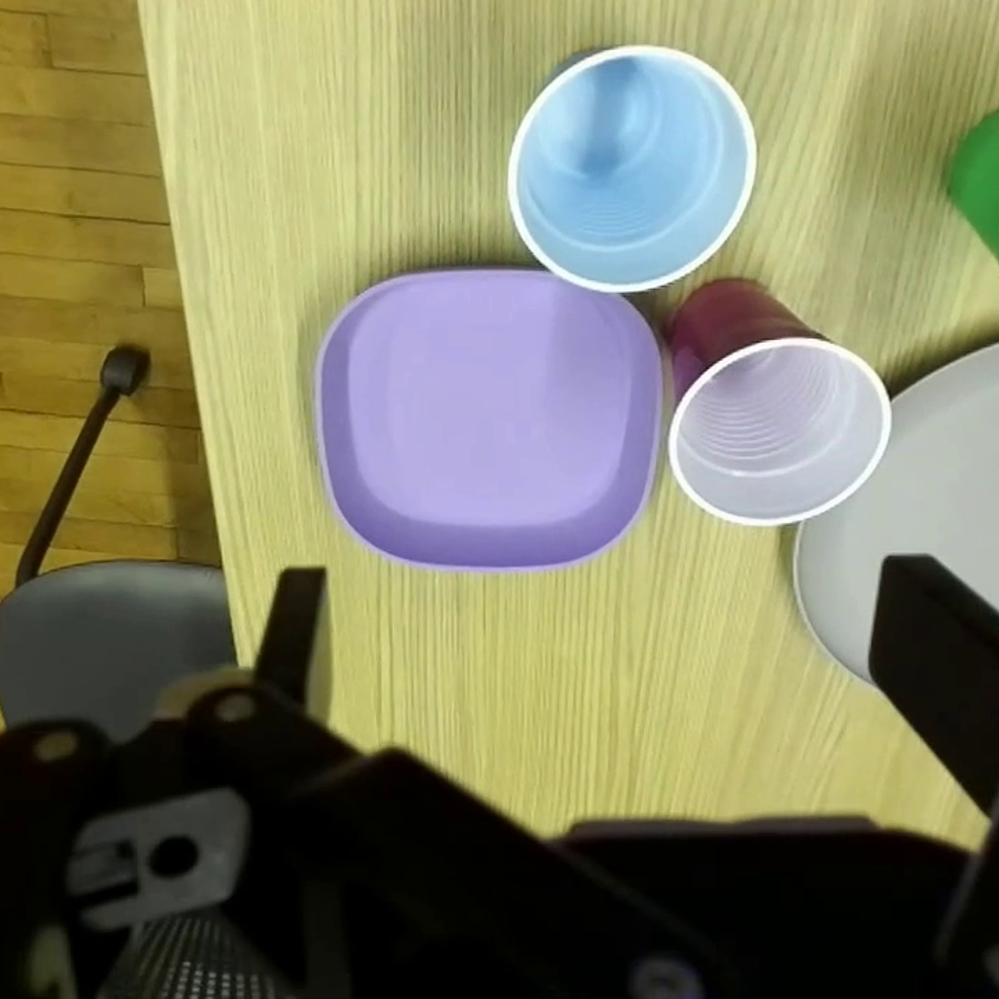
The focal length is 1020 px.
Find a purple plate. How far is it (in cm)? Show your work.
Pixel: (487, 365)
Edges: (317, 420), (662, 420)
Size in pixels = 662 - 317 = 345 px
Physical size ≈ 19.1 cm
Depth = focal length × physical size / size in pixels = 1020 × 19.1 / 345 = 56.5 cm
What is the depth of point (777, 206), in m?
0.501
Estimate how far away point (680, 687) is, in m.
0.663
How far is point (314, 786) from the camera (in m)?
0.095
